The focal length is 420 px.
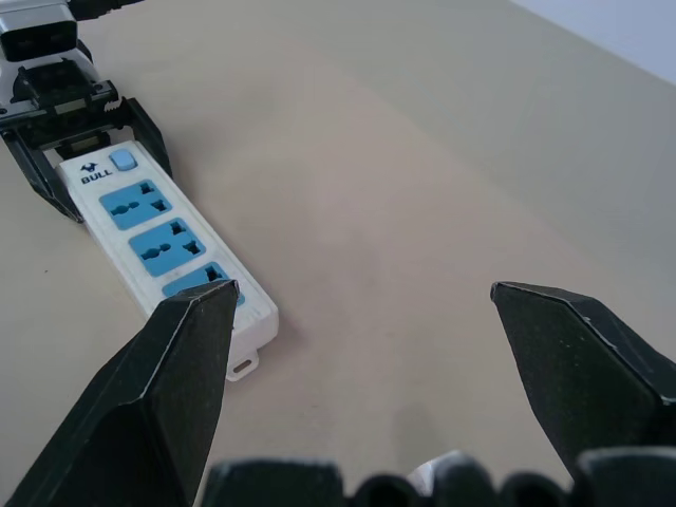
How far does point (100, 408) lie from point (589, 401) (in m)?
0.07

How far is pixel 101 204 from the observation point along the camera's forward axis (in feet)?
0.84

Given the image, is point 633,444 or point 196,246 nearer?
point 633,444

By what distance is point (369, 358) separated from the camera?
0.24 metres

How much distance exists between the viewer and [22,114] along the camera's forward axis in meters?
0.26

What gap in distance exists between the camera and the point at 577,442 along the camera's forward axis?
71mm

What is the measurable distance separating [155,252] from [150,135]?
0.10 meters

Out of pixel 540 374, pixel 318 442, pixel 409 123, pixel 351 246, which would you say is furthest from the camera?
pixel 409 123

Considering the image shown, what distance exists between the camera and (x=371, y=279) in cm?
27.3

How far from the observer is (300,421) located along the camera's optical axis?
0.695 ft

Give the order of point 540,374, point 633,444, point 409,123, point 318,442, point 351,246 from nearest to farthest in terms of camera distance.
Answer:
point 633,444 < point 540,374 < point 318,442 < point 351,246 < point 409,123

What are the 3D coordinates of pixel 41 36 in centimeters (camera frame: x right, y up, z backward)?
(-17.2, 12.8, -24.5)

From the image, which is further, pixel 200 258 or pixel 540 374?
pixel 200 258

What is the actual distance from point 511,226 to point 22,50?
349 mm

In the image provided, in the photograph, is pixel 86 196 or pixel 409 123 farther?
pixel 409 123

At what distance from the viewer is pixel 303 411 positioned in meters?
0.21

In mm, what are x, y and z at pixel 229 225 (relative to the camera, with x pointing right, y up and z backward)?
(-69, 18, -283)

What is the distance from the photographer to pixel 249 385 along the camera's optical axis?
0.718ft

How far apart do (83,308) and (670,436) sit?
25.6 centimetres

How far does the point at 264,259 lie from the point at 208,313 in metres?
0.19

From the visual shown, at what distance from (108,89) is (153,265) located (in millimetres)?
137

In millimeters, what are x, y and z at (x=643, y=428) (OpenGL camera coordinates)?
(45, -25, -59)

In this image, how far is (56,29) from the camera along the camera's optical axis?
0.806 feet
